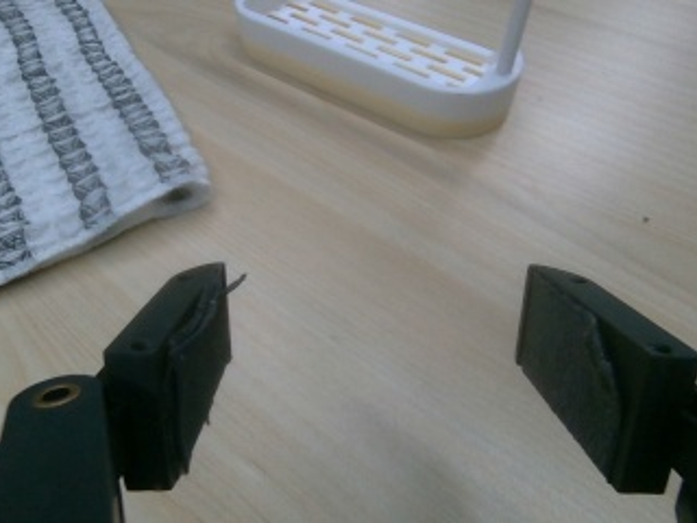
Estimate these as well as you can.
Please tell me the depth of the spot at pixel (120, 49) as seen from the camera. Reply in plain English. Maybe 0.262 metres.
Which object lies further away from the lens, the spot at pixel (136, 373) or the spot at pixel (624, 79)? Reply in plain English. The spot at pixel (624, 79) sits farther back.
If you measured straight from the spot at pixel (682, 68) to the spot at pixel (136, 373) with a ruler, what would you get? Reply in plain English. Roughly 0.319 metres in a straight line.
How far away does the spot at pixel (682, 68) sit from the point where this was shot? Reply in plain English. Around 0.267 metres.
